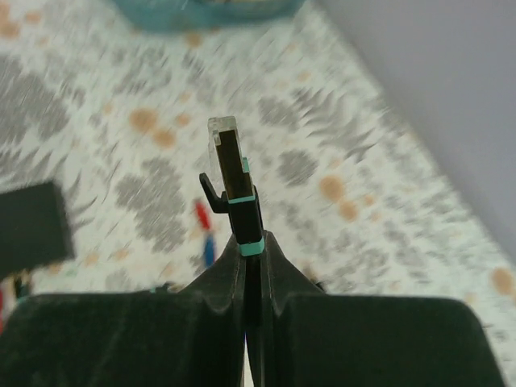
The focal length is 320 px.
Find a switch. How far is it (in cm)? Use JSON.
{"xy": [32, 230], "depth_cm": 36.3}
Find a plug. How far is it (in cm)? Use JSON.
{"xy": [228, 161], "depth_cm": 8.9}
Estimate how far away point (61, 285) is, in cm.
37.4
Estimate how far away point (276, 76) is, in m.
0.505
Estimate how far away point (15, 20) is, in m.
0.461
